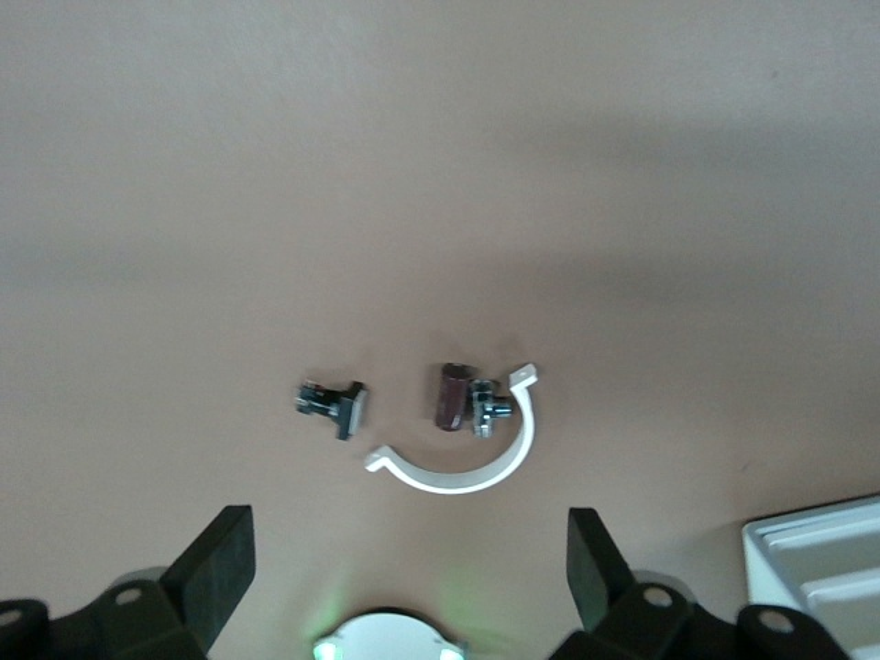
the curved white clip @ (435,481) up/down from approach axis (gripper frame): 13 centimeters down.
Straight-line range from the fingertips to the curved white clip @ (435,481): 41 centimeters.
